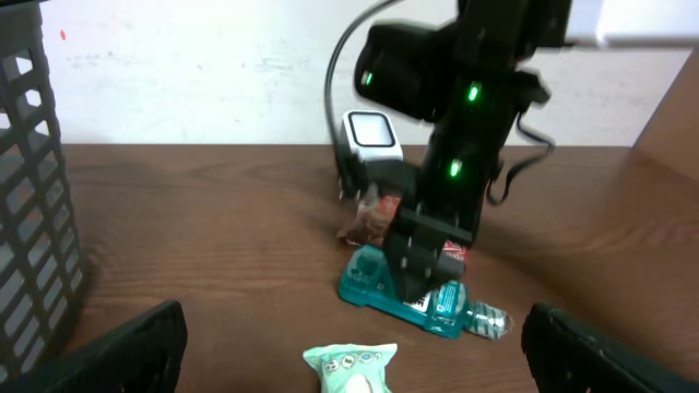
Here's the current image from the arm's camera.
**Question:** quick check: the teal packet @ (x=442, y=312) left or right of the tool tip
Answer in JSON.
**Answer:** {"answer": "right"}

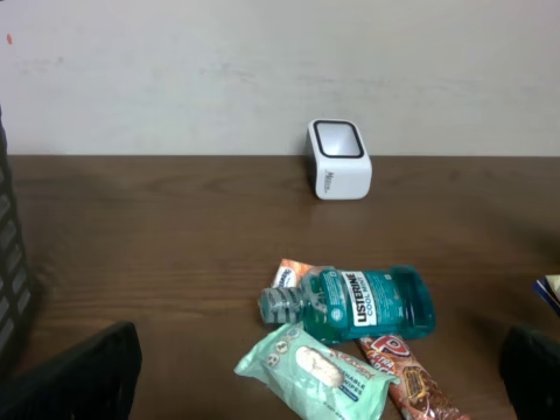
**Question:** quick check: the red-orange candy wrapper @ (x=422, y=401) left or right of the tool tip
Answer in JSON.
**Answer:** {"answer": "right"}

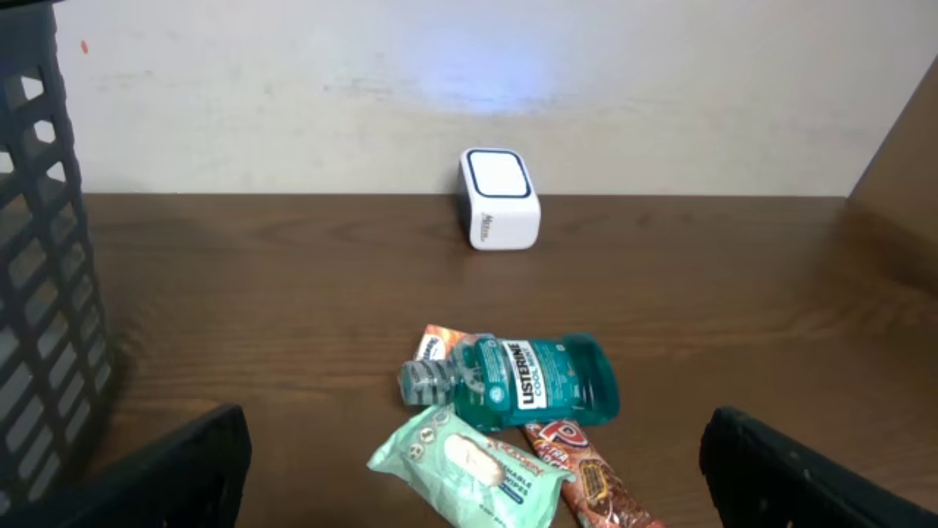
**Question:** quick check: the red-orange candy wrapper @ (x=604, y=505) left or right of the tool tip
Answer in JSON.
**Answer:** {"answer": "right"}

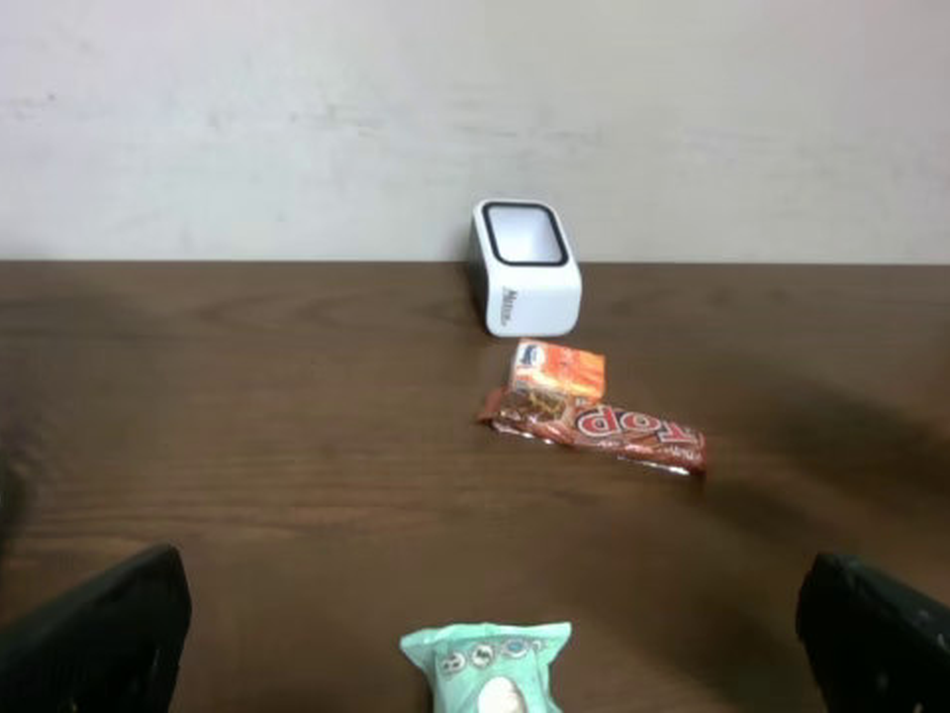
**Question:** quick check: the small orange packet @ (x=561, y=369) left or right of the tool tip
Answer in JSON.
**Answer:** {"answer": "right"}

